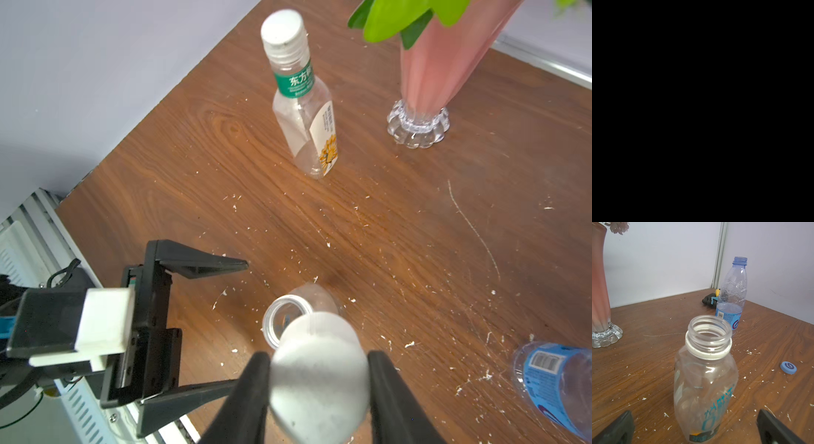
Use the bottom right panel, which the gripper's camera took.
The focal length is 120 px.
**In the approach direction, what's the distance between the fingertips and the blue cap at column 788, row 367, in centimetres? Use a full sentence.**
In the pointing direction, the distance still to close between the jaws and the blue cap at column 788, row 367 is 17.7 centimetres.

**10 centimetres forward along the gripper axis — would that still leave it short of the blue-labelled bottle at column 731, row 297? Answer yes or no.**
Yes

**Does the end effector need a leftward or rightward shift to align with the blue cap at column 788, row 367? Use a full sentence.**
To center on the blue cap at column 788, row 367, the arm must translate right.

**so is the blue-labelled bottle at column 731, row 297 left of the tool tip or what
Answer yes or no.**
No

